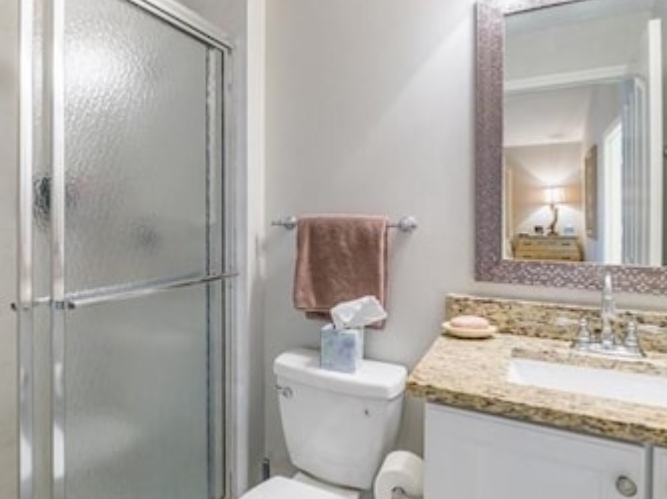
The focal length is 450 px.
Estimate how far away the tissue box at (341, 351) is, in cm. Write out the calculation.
Edge pixels: (331, 323), (331, 371)
Real size ≈ 15.2 cm
Size in pixels = 371 − 323 = 48 px
Depth = focal length × real size / size in pixels = 450 × 15.2 / 48 = 142.5 cm
